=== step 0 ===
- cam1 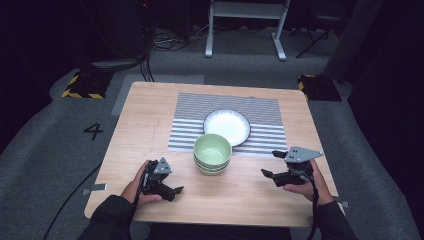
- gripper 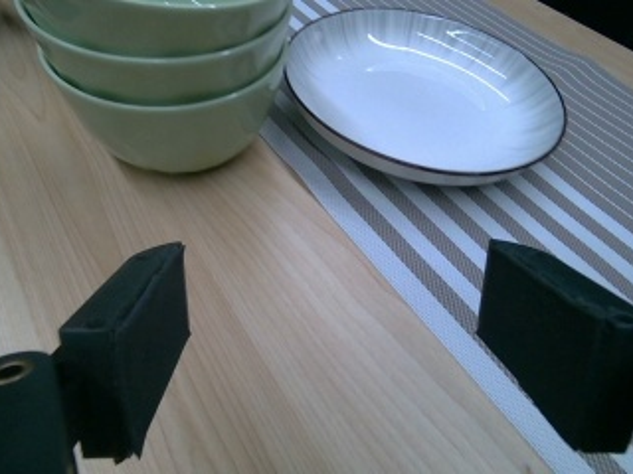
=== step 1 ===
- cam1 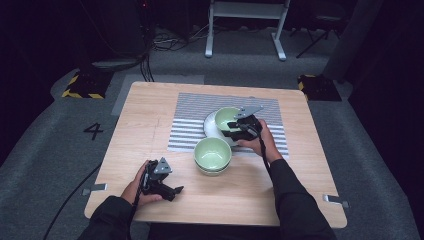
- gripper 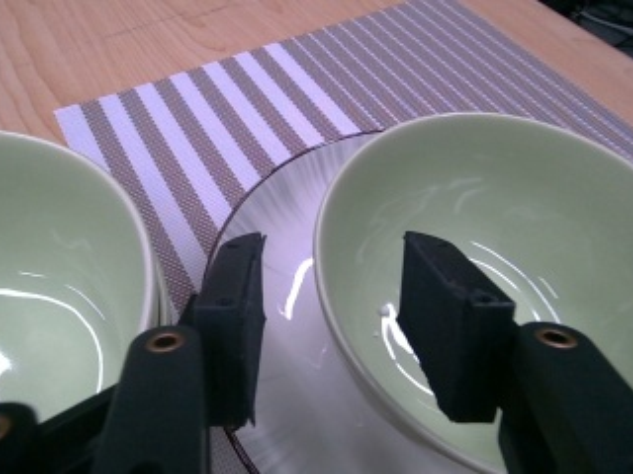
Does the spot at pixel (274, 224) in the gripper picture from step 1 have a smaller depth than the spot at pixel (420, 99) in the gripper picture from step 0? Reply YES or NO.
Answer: YES
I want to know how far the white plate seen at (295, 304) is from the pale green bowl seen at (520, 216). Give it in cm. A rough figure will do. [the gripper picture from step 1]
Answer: 10
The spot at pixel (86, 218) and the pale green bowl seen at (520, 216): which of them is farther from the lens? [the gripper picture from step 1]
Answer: pale green bowl seen at (520, 216)
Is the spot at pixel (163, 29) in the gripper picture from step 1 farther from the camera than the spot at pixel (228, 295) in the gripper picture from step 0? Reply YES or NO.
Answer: YES
